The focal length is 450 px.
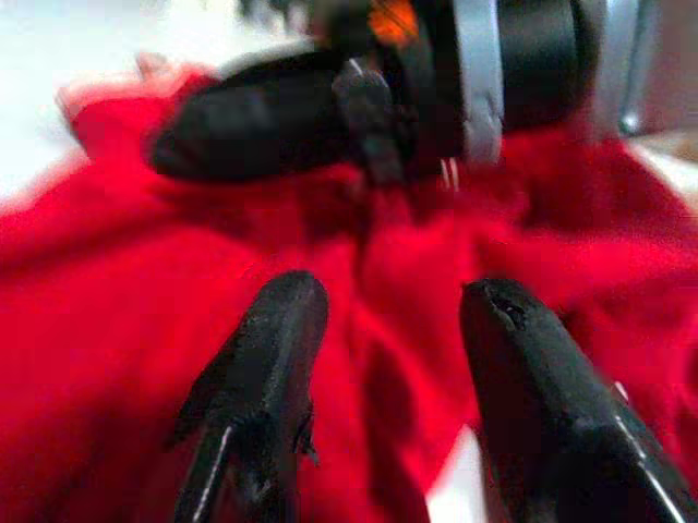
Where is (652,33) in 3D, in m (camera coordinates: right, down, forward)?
(0.080, -0.061, 0.115)

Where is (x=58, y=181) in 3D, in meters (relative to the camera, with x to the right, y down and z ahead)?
(-0.115, -0.032, 0.170)

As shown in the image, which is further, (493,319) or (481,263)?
(481,263)

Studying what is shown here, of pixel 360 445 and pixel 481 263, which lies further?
pixel 481 263

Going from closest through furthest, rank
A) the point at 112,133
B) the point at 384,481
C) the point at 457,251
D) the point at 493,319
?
the point at 493,319
the point at 384,481
the point at 457,251
the point at 112,133

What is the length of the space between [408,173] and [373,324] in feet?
0.16

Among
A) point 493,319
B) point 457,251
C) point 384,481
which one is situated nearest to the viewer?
point 493,319

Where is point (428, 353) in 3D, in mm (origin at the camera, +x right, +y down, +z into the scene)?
(22, 27, 130)

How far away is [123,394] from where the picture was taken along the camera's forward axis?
0.11m

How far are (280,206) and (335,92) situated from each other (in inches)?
2.15

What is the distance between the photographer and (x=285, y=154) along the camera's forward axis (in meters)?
0.14

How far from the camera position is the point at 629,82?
12.3 centimetres

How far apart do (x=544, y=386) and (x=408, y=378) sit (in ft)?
0.22

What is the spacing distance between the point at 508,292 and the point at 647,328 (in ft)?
0.30

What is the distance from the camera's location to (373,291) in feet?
0.49

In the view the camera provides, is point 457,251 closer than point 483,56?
No

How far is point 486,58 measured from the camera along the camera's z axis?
11.5cm

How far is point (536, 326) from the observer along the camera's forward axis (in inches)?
2.79

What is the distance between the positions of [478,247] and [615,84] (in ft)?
0.21

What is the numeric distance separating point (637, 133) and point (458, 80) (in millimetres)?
60

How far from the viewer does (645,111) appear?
127mm

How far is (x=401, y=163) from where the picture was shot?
139 mm

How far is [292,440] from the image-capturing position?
0.07 meters
